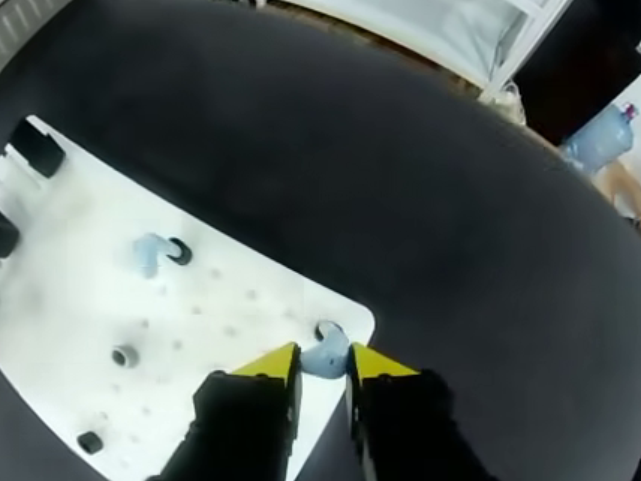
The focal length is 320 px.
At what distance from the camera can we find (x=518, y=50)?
836 millimetres

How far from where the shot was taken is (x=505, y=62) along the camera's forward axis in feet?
3.02

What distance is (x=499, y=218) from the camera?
0.591 feet

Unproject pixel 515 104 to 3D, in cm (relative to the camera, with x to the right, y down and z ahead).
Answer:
(81.1, -56.8, 105.0)

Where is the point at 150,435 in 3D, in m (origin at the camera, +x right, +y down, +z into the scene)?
(-0.087, 0.099, 0.121)

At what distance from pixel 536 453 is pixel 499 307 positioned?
0.11 metres

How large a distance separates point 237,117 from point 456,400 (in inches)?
8.16

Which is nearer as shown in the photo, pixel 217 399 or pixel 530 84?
pixel 217 399

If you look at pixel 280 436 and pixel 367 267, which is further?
pixel 367 267

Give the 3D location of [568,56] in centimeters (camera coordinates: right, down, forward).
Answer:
(96.7, -72.3, 79.4)

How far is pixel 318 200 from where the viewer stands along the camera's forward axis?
16.9 centimetres

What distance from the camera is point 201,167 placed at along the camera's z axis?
167 millimetres

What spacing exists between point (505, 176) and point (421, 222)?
0.08 meters

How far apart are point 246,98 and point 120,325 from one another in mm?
153

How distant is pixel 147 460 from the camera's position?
116mm

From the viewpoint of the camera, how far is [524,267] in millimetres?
173

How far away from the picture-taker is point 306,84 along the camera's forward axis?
0.19 meters

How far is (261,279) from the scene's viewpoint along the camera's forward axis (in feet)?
0.49

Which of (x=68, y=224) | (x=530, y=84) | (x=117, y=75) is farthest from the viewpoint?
(x=530, y=84)

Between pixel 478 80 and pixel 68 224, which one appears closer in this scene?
pixel 68 224

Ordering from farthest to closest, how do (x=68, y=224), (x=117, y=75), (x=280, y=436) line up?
(x=117, y=75)
(x=68, y=224)
(x=280, y=436)

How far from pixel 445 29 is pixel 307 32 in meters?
1.32

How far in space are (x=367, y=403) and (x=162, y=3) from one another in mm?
343
